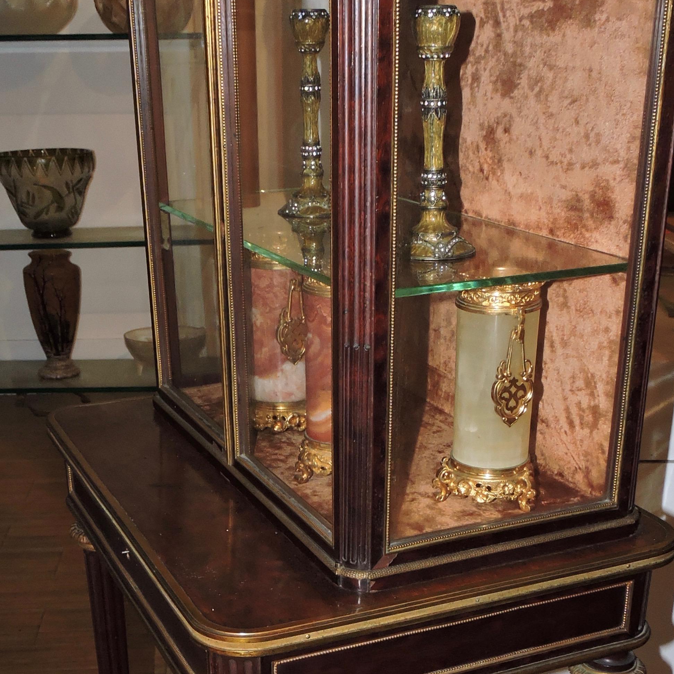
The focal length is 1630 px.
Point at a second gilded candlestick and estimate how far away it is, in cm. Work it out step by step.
Position in the image: (433, 128)
Opposite edges: (436, 5), (436, 258)
Apparent size = 258 - 5 = 253 px
True size ≈ 25.2 cm
Depth = focal length × true size / apparent size = 1630 × 25.2 / 253 = 162.4 cm
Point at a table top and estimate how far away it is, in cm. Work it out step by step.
Position in the image: (267, 561)
Opposite edges: (64, 455), (665, 561)
Apparent size = √((665 - 64)² + (561 - 455)²) = 610 px
True size ≈ 63.5 cm
Depth = focal length × true size / apparent size = 1630 × 63.5 / 610 = 169.7 cm
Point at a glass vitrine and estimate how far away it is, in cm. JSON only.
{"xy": [413, 192], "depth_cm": 164.2}
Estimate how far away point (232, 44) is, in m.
1.678
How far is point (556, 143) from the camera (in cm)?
169.0
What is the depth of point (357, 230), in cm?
146.7
